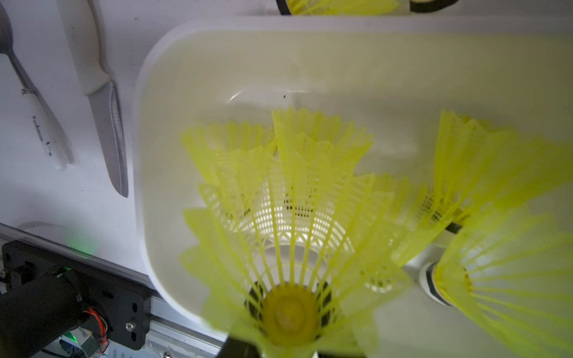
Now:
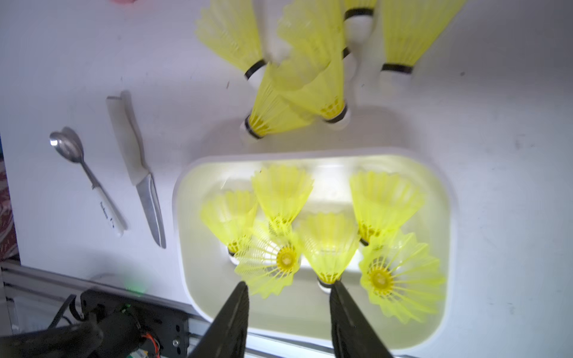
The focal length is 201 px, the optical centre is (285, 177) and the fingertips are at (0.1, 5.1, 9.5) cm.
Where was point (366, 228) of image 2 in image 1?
[446, 203]
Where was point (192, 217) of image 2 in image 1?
[167, 140]
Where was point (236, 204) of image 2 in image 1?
[241, 140]
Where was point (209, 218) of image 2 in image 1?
[197, 149]
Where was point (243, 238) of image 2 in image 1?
[246, 191]
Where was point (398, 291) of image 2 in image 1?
[492, 306]
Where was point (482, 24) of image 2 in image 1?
out of view
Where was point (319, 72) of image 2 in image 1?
out of view
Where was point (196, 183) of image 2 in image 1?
[179, 81]
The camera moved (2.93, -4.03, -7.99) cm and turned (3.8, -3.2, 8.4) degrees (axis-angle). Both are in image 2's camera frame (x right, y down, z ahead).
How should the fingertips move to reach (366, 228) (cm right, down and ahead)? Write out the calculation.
Same point in image 1: (446, 203)
Lens distortion: small
Corrected for the turn = (446, 203) rotated by (-3.8, 3.2, -8.4) degrees = (470, 192)
Shift in x = 470 − 366 = 104 px
Pixels from centre = 470 − 285 = 185 px
Depth = (focal length × move right − pixels from centre × move ahead) / shift = (201 × 2.93 − 185 × (-7.99)) / 104 = (588.93 − (-1478.15)) / 104 = 2067.08 / 104 = 19.9 cm
Right of the camera ≈ 8.0 cm
Down from the camera ≈ 4.7 cm
From the fingertips = (right, down, depth) − fingertips = (8.0, 4.7, 19.9) − (0.1, 5.1, 9.5) = (7.9, -0.4, 10.4) cm
Is that point where the fingertips would close? no
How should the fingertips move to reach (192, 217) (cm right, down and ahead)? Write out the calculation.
Same point in image 1: (167, 140)
Lens distortion: small, but non-square pixels can throw off triangulation
Depth ≈ 20.3 cm
Right of the camera ≈ -9.4 cm
Down from the camera ≈ 3.7 cm
From the fingertips = (right, down, depth) − fingertips = (-9.4, 3.7, 20.3) − (0.1, 5.1, 9.5) = (-9.5, -1.4, 10.8) cm
Is that point where the fingertips would close? no
